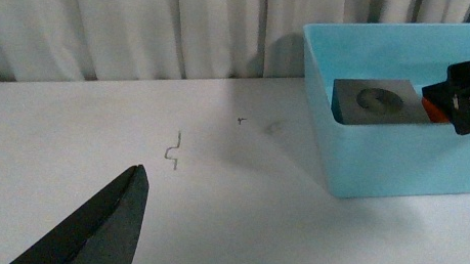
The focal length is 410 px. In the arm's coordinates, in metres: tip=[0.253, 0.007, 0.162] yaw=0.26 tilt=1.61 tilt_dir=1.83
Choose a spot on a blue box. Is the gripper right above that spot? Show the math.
Blue box: at (372, 160)
Going straight down, the gripper lands: below the picture
Error right in the picture ~ 0.100 m
Error up in the picture ~ 0.235 m
Picture right, in the arm's axes = (cos(yaw), sin(yaw)) = (cos(0.26), sin(0.26)) = (0.966, 0.257)
Picture up, in the arm's axes = (-sin(yaw), cos(yaw)) = (-0.257, 0.966)
Move = error right * picture right + error up * picture up = 0.100 * (0.966, 0.257) + 0.235 * (-0.257, 0.966) = (0.036, 0.253) m
New position = tip + move = (0.253, 0.007) + (0.036, 0.253) = (0.289, 0.260) m
Length of the move = sqrt(0.036**2 + 0.253**2) = 0.256 m
Lined up (within 0.02 m)? 0.256 >= 0.02, so no
